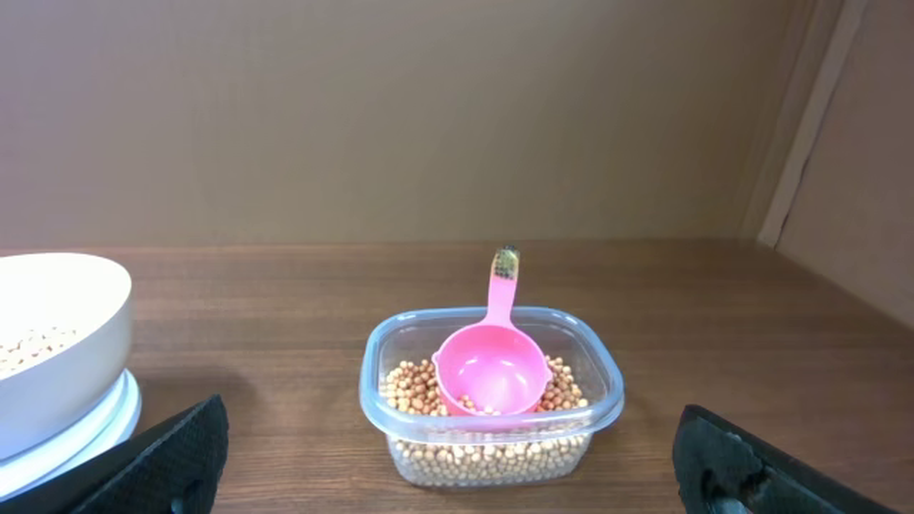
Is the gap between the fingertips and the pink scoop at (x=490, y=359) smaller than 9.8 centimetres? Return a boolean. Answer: False
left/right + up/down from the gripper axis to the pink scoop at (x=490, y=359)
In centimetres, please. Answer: Right by 2.6 centimetres; down by 13.5 centimetres.
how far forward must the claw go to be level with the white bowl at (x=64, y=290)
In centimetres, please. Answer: 22.8 centimetres.
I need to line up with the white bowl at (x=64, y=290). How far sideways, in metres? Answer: Left by 0.292 metres.
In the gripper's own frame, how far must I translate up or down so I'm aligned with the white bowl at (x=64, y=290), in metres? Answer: Down by 0.095 metres.
